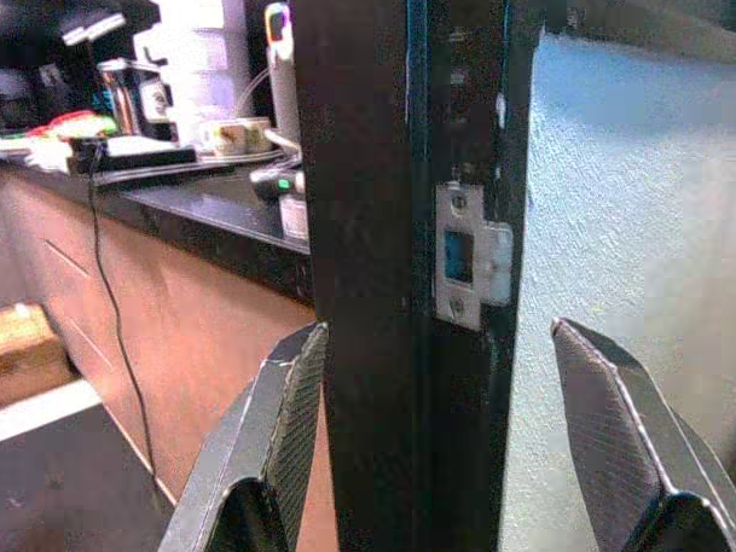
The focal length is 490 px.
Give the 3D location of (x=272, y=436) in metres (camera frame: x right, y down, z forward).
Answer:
(-0.014, 0.024, 0.075)

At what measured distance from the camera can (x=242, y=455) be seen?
0.07 metres

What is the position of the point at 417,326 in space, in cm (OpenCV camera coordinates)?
(2.4, 2.5, 24.0)

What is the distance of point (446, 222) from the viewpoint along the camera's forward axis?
21.7cm

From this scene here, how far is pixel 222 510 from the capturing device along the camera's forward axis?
65mm

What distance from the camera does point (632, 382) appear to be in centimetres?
8.0

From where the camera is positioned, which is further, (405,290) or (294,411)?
(405,290)

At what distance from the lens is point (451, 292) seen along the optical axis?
228 mm

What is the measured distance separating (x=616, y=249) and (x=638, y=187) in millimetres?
42

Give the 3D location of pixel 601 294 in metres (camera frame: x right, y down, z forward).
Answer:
(0.147, 0.012, 0.308)

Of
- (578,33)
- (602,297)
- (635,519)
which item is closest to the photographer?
(635,519)

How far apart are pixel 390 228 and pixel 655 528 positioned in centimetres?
17.5

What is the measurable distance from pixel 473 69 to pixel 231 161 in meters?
0.82

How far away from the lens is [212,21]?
3.244ft

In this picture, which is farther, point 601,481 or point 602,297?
point 602,297

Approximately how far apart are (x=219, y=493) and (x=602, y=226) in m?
0.28

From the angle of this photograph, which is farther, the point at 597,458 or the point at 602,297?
the point at 602,297

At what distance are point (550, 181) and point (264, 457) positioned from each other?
0.20m

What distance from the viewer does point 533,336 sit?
0.839 feet

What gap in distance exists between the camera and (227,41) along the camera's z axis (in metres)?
1.02

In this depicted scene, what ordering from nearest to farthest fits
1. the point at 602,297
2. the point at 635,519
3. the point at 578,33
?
1. the point at 635,519
2. the point at 578,33
3. the point at 602,297

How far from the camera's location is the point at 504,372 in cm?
23.4

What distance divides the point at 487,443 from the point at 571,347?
167mm
